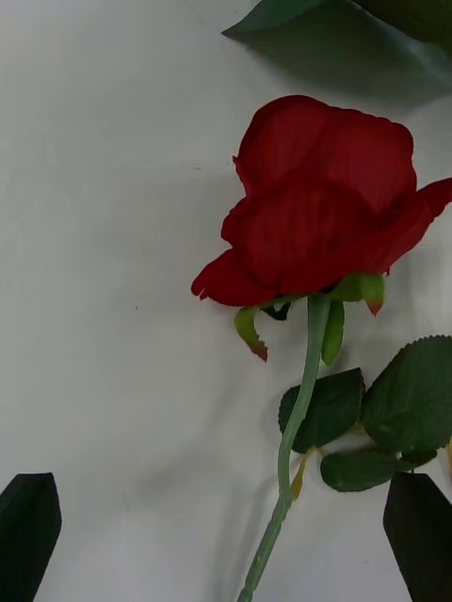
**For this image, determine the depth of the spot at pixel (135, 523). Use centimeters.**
Depth: 15.3 cm.

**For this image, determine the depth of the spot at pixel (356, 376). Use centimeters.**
Depth: 15.4 cm.

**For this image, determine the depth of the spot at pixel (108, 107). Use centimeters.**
Depth: 17.2 cm.

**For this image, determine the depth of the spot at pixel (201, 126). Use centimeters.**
Depth: 17.6 cm.

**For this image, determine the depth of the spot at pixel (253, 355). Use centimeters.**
Depth: 16.6 cm.

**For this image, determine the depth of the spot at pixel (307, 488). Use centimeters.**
Depth: 16.3 cm.

